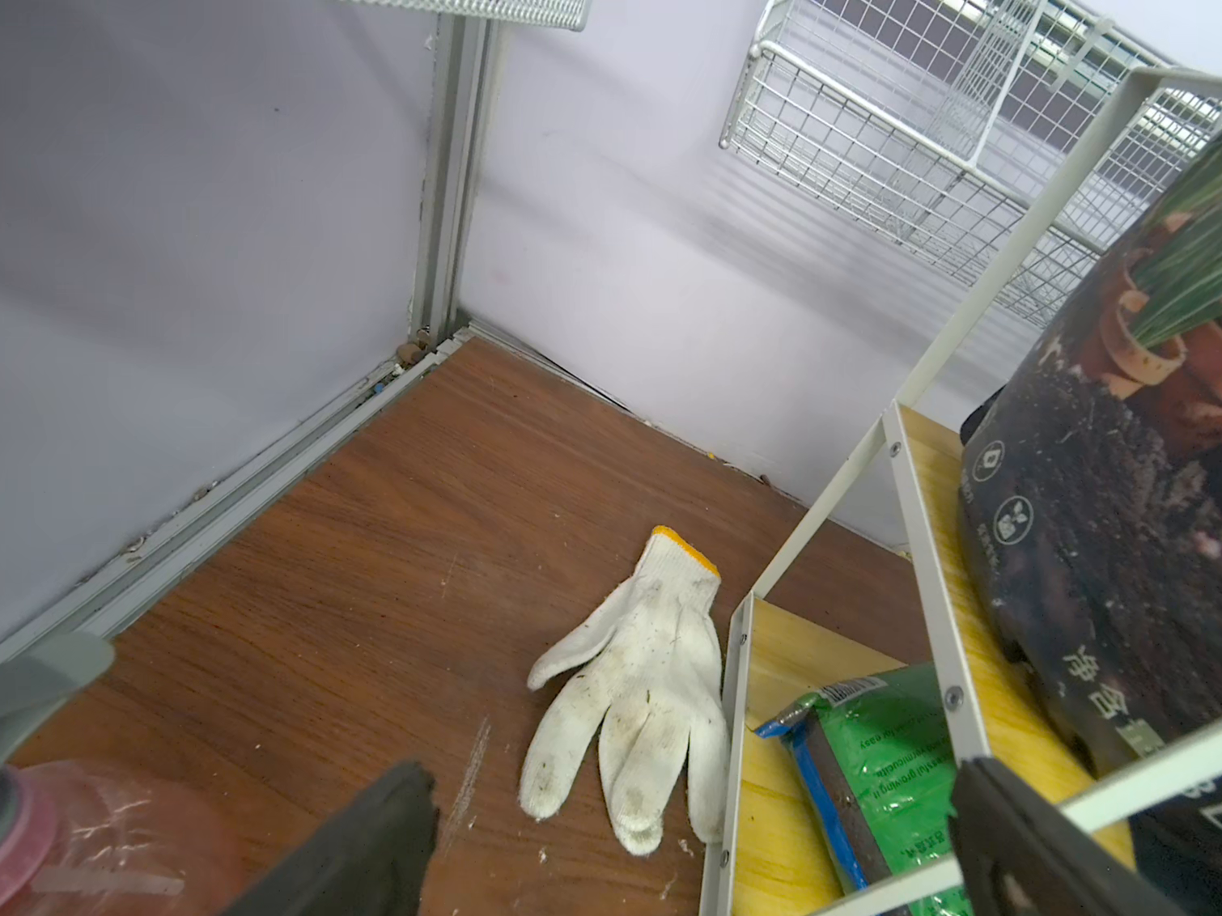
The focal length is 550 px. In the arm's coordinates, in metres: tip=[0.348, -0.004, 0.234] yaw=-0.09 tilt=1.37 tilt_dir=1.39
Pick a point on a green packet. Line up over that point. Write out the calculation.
Green packet: at (864, 733)
Spot straight below the gripper: below the image
Error right in the image ~ 0.151 m
Error up in the image ~ 0.095 m
Image right, in the arm's axes = (cos(yaw), sin(yaw)) = (cos(-0.09), sin(-0.09)) = (0.996, -0.090)
Image up, in the arm's axes = (-sin(yaw), cos(yaw)) = (0.090, 0.996)
Move = error right * image right + error up * image up = 0.151 * (0.996, -0.090) + 0.095 * (0.090, 0.996) = (0.159, 0.081) m
New position = tip + move = (0.348, -0.004) + (0.159, 0.081) = (0.507, 0.077) m
Distance to move = sqrt(0.159**2 + 0.081**2) = 0.178 m
Lined up before moving (within 0.02 m)? 0.178 >= 0.02, so no
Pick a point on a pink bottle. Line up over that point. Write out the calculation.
Pink bottle: at (65, 864)
Spot straight below the gripper: below the image
Error right in the image ~ -0.125 m
Error up in the image ~ 0.010 m
Image right, in the arm's axes = (cos(yaw), sin(yaw)) = (cos(-0.09), sin(-0.09)) = (0.996, -0.090)
Image up, in the arm's axes = (-sin(yaw), cos(yaw)) = (0.090, 0.996)
Move = error right * image right + error up * image up = -0.125 * (0.996, -0.090) + 0.010 * (0.090, 0.996) = (-0.124, 0.021) m
New position = tip + move = (0.348, -0.004) + (-0.124, 0.021) = (0.224, 0.017) m
Distance to move = sqrt((-0.124)**2 + 0.021**2) = 0.126 m
Lined up before moving (within 0.02 m)? 0.126 >= 0.02, so no
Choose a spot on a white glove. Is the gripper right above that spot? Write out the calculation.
White glove: at (648, 682)
Spot straight below the gripper: below the image
Error right in the image ~ 0.062 m
Error up in the image ~ 0.144 m
Image right, in the arm's axes = (cos(yaw), sin(yaw)) = (cos(-0.09), sin(-0.09)) = (0.996, -0.090)
Image up, in the arm's axes = (-sin(yaw), cos(yaw)) = (0.090, 0.996)
Move = error right * image right + error up * image up = 0.062 * (0.996, -0.090) + 0.144 * (0.090, 0.996) = (0.075, 0.138) m
New position = tip + move = (0.348, -0.004) + (0.075, 0.138) = (0.423, 0.134) m
Distance to move = sqrt(0.075**2 + 0.138**2) = 0.157 m
Lined up (within 0.02 m)? 0.157 >= 0.02, so no
